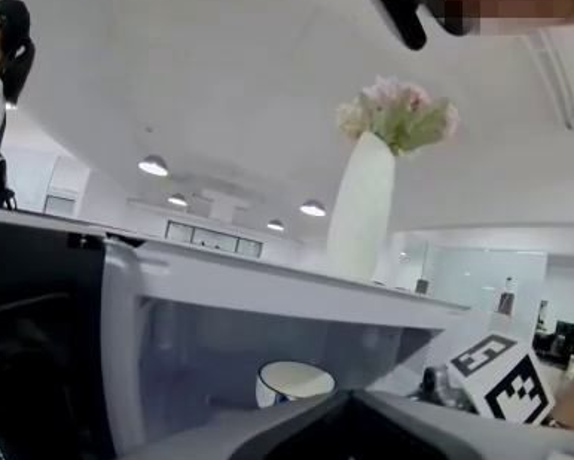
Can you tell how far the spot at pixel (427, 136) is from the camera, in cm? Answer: 26
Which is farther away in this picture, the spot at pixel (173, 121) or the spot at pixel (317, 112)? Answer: spot at pixel (173, 121)
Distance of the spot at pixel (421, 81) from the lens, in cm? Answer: 220
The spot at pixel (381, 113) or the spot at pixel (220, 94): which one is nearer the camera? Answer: spot at pixel (381, 113)
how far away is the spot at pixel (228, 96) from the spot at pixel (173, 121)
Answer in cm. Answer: 152
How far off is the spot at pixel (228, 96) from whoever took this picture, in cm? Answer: 358
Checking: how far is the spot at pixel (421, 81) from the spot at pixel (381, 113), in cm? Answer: 287
